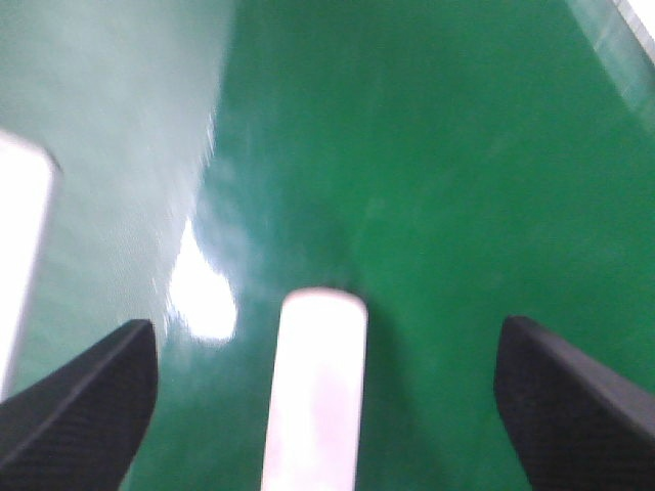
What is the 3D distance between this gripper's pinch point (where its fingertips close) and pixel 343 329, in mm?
104

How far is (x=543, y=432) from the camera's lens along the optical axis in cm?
9.2

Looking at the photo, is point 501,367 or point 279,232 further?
point 279,232

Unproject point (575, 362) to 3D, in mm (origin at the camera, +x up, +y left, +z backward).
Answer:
(-25, -46, -94)

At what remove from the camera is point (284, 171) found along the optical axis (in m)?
0.293

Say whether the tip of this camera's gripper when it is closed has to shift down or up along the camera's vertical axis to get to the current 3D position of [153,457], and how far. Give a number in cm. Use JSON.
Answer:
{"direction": "down", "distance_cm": 7.2}

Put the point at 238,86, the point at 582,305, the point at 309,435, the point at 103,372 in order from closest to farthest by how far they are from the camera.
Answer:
the point at 103,372
the point at 309,435
the point at 582,305
the point at 238,86

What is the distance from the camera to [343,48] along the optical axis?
0.996 ft

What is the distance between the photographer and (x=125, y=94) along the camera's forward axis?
302mm

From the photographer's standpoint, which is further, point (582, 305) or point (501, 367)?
point (582, 305)

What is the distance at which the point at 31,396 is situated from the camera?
0.083 m

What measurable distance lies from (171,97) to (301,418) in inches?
7.76

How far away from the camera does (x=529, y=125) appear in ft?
0.968

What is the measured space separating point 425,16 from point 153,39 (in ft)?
0.537

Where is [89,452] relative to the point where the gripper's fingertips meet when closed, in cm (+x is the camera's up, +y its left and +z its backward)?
(-0.6, 3.8, 4.0)

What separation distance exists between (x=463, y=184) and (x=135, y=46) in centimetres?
21.1

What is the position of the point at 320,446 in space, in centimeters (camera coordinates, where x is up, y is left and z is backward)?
(-9.3, 0.3, -21.6)

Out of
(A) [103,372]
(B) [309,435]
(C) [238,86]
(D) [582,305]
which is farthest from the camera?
(C) [238,86]

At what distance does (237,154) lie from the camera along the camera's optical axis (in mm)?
296

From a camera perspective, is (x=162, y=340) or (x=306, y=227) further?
(x=306, y=227)

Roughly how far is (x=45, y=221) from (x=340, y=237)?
0.550 feet

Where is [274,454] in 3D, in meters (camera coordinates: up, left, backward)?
(-0.096, 0.022, -0.217)

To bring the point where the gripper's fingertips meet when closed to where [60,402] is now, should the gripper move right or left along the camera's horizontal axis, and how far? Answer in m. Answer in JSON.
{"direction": "left", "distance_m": 0.042}

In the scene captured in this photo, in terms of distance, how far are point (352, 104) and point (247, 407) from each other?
181mm

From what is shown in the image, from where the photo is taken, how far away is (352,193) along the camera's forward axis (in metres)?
0.291

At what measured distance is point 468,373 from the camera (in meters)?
0.273

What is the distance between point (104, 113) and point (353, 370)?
0.209 metres
